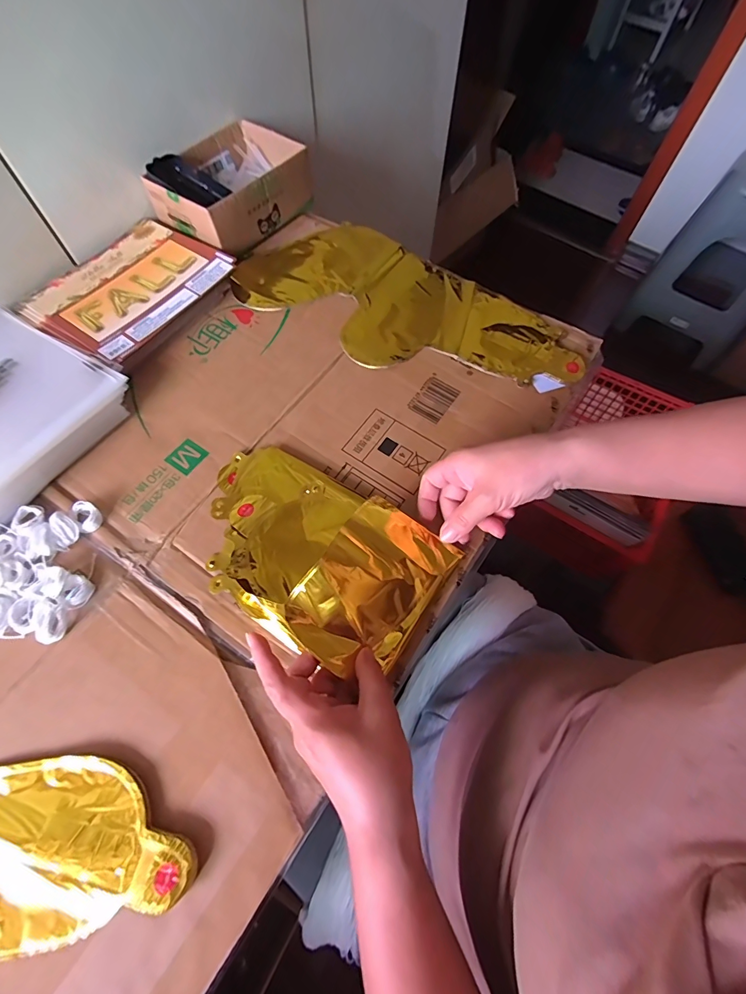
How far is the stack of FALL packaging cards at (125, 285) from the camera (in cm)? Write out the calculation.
Edges: (17, 312), (234, 260)
Actual size ≈ 27.3 cm
Size in pixels = sqrt((234 - 17)^2 + (312 - 260)^2) = 223 px
Focal length ≈ 410 px
Depth = focal length * actual size / size in pixels = 410 * 27.3 / 223 = 50.2 cm
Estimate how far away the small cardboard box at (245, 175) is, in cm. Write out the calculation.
Edges: (158, 218), (308, 151)
Actual size ≈ 22.6 cm
Size in pixels = sqrt((308 - 158)^2 + (218 - 151)^2) = 164 px
Depth = focal length * actual size / size in pixels = 410 * 22.6 / 164 = 56.5 cm
